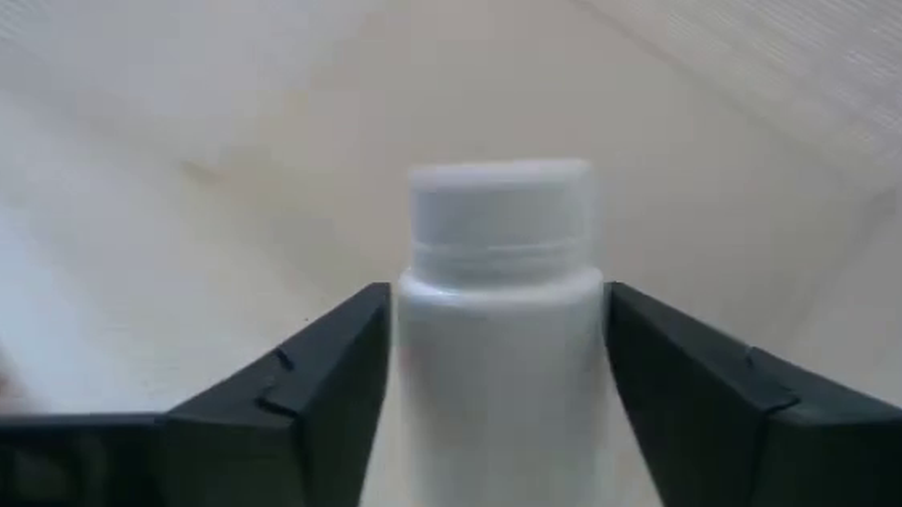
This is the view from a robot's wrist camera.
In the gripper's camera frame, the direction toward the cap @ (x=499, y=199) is up.
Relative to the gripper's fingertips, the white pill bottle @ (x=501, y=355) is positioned zero centimetres left, zero centimetres down and one centimetre back.
